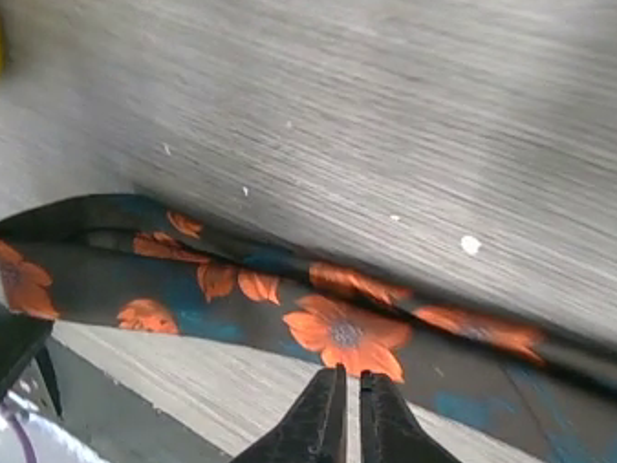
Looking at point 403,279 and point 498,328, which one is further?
point 403,279

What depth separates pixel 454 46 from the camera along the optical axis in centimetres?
16.4

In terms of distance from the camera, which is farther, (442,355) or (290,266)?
(290,266)

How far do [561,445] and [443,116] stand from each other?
0.10 m

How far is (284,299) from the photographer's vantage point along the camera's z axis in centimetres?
22.6

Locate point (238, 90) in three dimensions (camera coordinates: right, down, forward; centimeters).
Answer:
(-2.0, -4.1, 21.5)

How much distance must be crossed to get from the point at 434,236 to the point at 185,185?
10.0 centimetres

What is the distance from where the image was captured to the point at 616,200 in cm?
15.6

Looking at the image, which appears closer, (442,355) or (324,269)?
(442,355)

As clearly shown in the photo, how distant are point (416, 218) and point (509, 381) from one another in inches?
2.06

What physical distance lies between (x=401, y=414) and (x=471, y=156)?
0.09 m

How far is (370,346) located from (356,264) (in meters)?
0.03

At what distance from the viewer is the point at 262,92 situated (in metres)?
0.21

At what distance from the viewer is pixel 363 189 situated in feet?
0.67

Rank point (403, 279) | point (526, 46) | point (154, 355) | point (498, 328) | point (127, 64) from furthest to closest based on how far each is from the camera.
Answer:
point (154, 355), point (127, 64), point (403, 279), point (498, 328), point (526, 46)

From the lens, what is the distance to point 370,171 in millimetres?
199

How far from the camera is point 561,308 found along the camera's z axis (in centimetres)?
18.0

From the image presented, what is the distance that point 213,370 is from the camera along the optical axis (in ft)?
1.04

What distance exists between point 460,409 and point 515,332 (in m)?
0.04

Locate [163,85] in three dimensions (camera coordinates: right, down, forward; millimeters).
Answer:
(-45, -46, 236)

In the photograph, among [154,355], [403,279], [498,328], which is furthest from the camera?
[154,355]

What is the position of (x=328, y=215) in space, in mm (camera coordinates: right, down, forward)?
(6, -5, 219)

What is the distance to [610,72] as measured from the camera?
0.14 m
